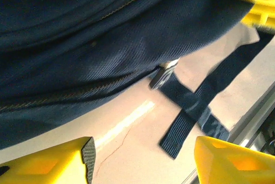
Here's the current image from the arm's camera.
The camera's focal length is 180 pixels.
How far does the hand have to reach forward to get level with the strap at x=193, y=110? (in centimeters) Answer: 9
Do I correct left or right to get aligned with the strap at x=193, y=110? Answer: right
